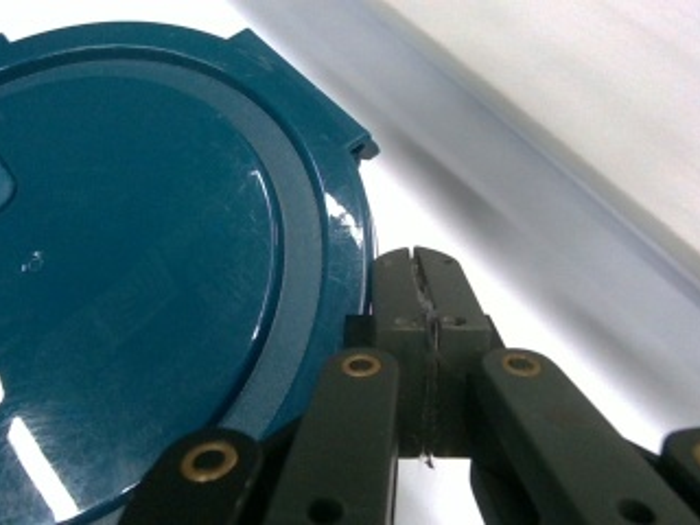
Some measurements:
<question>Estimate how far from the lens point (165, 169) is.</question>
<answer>11.8 centimetres</answer>
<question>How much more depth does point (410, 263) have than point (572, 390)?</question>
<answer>5.1 centimetres</answer>
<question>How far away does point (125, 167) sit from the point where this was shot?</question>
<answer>12.0 centimetres</answer>
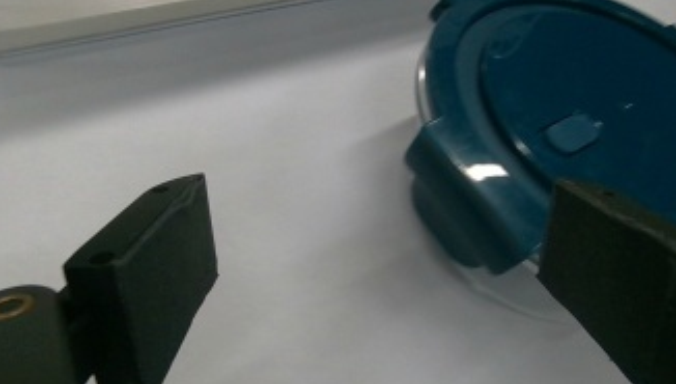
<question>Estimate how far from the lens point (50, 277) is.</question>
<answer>15.9 centimetres</answer>
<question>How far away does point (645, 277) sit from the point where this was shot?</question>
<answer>7.4 centimetres</answer>
